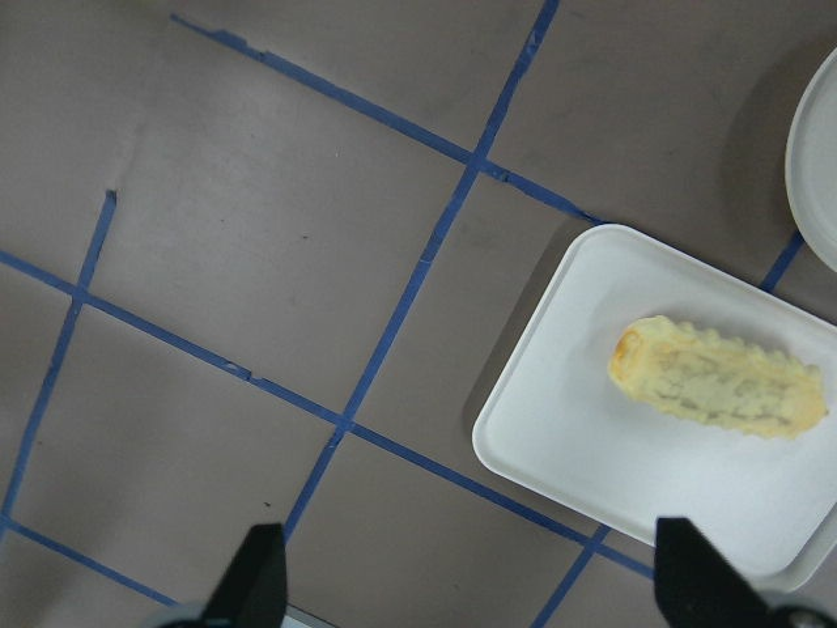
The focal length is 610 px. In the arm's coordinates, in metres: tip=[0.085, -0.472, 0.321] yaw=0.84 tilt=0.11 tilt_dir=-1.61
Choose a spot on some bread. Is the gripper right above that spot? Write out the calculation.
Bread: at (708, 378)
Going straight down, the gripper lands at: (472, 312)
Offset right in the image ≈ 0.166 m
Offset up in the image ≈ -0.042 m
Image right, in the arm's axes = (cos(yaw), sin(yaw)) = (cos(0.84), sin(0.84)) = (0.667, 0.745)
Image up, in the arm's axes = (-sin(yaw), cos(yaw)) = (-0.745, 0.667)
Move = offset right · image right + offset up · image up = 0.166 · (0.667, 0.745) + (-0.042) · (-0.745, 0.667) = (0.142, 0.096) m
New position = tip + move = (0.085, -0.472) + (0.142, 0.096) = (0.227, -0.376) m
Distance to move = √(0.142² + 0.096²) = 0.171 m
Lined up (within 0.02 m)? 0.171 ≥ 0.02, so no
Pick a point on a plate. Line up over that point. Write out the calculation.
Plate: at (556, 428)
Going straight down, the gripper lands at: (472, 312)
Offset right in the image ≈ 0.066 m
Offset up in the image ≈ -0.096 m
Image right, in the arm's axes = (cos(yaw), sin(yaw)) = (cos(0.84), sin(0.84)) = (0.667, 0.745)
Image up, in the arm's axes = (-sin(yaw), cos(yaw)) = (-0.745, 0.667)
Move = offset right · image right + offset up · image up = 0.066 · (0.667, 0.745) + (-0.096) · (-0.745, 0.667) = (0.116, -0.015) m
New position = tip + move = (0.085, -0.472) + (0.116, -0.015) = (0.201, -0.487) m
Distance to move = √(0.116² + (-0.015)²) = 0.117 m
Lined up before moving (within 0.02 m)? 0.117 ≥ 0.02, so no
